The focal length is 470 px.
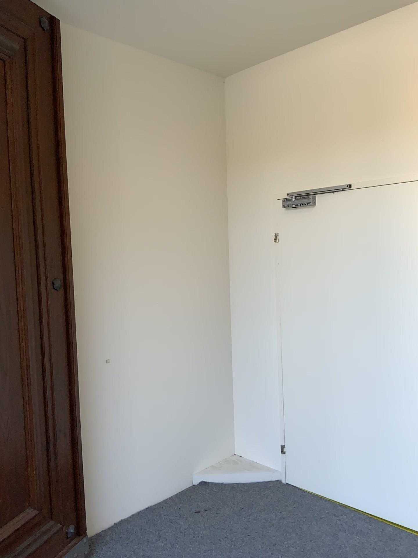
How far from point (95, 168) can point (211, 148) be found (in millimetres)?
1060

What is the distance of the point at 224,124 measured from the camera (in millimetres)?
3525

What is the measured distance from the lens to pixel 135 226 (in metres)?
2.98

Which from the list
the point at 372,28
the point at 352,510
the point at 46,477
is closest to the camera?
the point at 46,477

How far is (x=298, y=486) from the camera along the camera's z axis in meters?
3.20

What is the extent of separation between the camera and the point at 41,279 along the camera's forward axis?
2.20 meters

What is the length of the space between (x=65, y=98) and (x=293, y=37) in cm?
144

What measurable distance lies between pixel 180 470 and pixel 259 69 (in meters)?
2.87

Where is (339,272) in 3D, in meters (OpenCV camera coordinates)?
(0.82, 0.00, 2.91)

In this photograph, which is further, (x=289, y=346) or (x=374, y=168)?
(x=289, y=346)

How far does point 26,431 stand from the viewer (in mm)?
2123

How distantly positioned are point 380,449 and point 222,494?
1103 mm

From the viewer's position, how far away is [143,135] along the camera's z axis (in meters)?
3.03

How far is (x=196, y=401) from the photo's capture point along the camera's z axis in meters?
3.42

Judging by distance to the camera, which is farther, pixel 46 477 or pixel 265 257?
pixel 265 257

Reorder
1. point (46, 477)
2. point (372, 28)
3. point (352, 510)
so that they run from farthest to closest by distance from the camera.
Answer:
1. point (352, 510)
2. point (372, 28)
3. point (46, 477)

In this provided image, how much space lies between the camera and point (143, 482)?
3.03 m

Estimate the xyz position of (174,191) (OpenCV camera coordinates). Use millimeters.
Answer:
(-235, -562, 3230)

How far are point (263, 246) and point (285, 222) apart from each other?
0.81 ft

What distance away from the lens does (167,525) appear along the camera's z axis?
2.82 metres

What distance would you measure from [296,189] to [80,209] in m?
1.40

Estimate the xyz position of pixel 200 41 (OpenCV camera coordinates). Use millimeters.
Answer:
(-48, -1423, 2863)

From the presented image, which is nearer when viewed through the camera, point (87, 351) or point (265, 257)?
point (87, 351)
